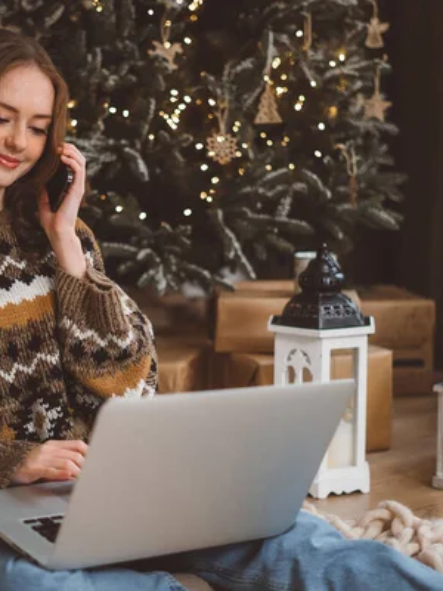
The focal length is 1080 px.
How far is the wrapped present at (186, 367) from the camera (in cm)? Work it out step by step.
Endpoints: (180, 335), (180, 392)
Real span ~ 14.0 cm
Apparent span = 392 - 335 = 57 px
Depth = focal length * real span / apparent span = 1080 * 14.0 / 57 = 265.3 cm
